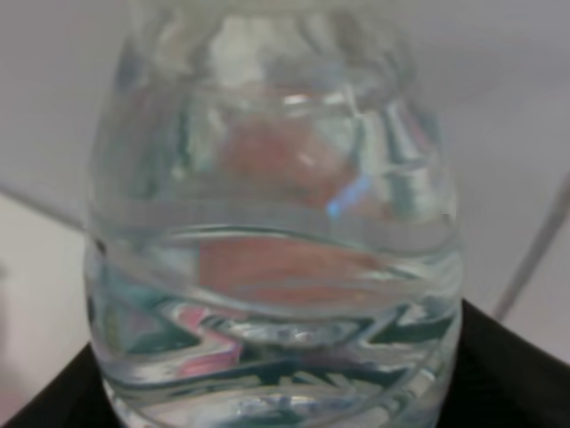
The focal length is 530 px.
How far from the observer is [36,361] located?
12.94 inches

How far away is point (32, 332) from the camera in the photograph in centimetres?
34.4

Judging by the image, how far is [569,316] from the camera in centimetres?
34.4

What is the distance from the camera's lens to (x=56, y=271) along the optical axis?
1.269ft

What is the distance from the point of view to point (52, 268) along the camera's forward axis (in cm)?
38.8

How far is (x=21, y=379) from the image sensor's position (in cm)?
31.8

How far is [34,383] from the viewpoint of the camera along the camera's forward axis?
0.317 metres

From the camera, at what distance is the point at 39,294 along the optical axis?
1.210ft

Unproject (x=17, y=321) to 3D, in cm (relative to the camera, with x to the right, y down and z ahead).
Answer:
(-17.1, 6.7, 35.0)

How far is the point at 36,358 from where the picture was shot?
0.330m
